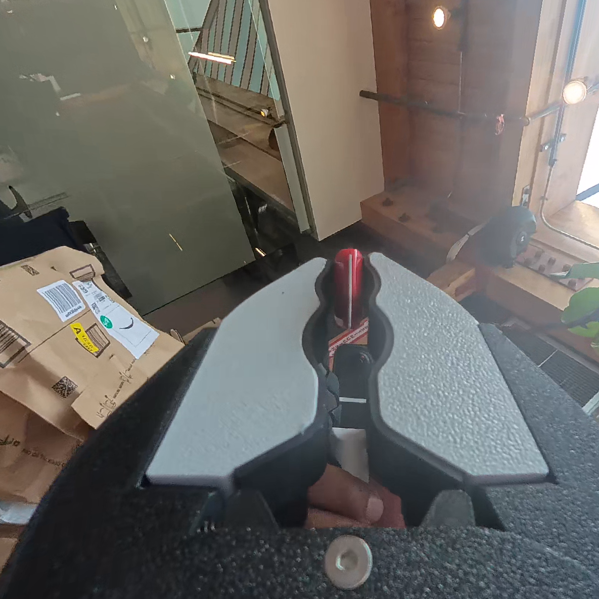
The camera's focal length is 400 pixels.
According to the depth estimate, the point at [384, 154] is 3.3 m from the camera.
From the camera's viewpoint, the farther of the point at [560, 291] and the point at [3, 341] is the point at [560, 291].
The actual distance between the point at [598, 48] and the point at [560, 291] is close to 1.4 m.
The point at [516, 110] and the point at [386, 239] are 1.6 m apart.
